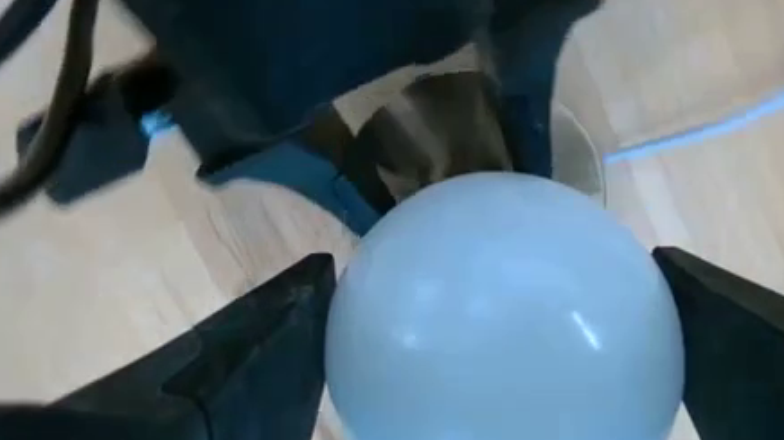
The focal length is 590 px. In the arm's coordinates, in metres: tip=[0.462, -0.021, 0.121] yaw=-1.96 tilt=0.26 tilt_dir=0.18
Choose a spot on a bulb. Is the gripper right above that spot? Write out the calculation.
Bulb: pixel (498, 334)
Going straight down, the gripper lands at: (495, 287)
Offset right in the image ~ 0.002 m
Offset up in the image ~ 0.001 m
Image right, in the arm's axes = (cos(yaw), sin(yaw)) = (cos(-1.96), sin(-1.96)) = (-0.379, -0.925)
Image up, in the arm's axes = (-sin(yaw), cos(yaw)) = (0.925, -0.379)
Move = offset right * image right + offset up * image up = 0.002 * (-0.379, -0.925) + 0.001 * (0.925, -0.379) = (0.000, -0.002) m
Goal = tip + move = (0.462, -0.021) + (0.000, -0.002) = (0.462, -0.023) m
Distance to move = sqrt(0.000**2 + (-0.002)**2) = 0.002 m
Lined up (within 0.02 m)? 0.002 < 0.02, so yes
